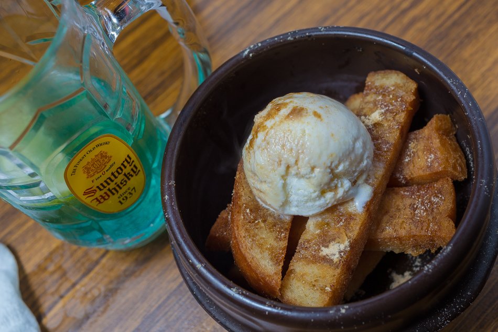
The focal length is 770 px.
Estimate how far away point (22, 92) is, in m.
0.283
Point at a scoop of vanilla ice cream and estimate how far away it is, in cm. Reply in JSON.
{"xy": [306, 154], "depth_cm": 29.3}
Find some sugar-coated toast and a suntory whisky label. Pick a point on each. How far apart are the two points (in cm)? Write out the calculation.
Sugar-coated toast: pixel (346, 221), depth ≈ 29.7 cm
Suntory whisky label: pixel (106, 175), depth ≈ 32.4 cm
Difference in the image plane ≈ 10.0 cm
Depth difference = 32.4 − 29.7 = 2.7 cm
Straight-line distance = √(difference in the image plane² + depth difference²) = √(10.0² + 2.7²) = 10.4 cm
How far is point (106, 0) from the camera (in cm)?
32.5
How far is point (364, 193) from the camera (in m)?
0.300
